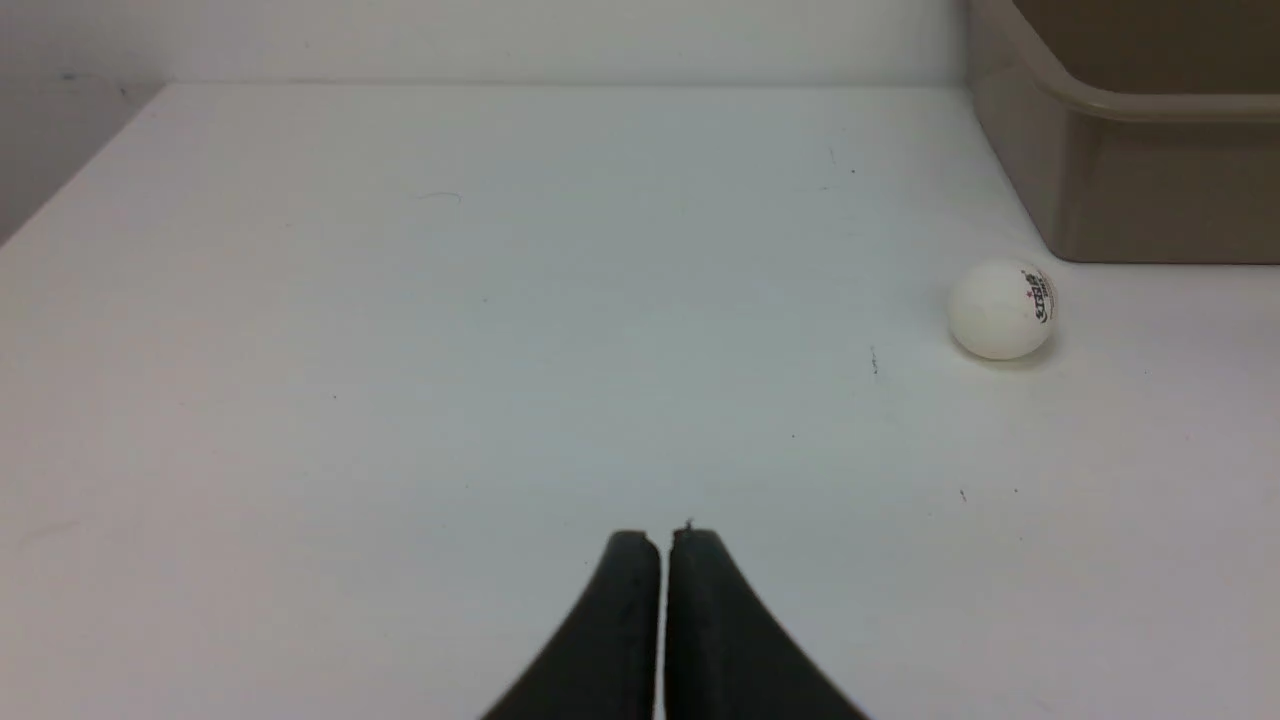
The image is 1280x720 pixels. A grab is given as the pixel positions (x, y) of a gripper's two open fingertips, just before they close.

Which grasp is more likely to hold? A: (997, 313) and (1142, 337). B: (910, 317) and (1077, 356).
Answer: B

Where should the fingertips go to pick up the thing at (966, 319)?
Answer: [[921, 324], [1066, 346]]

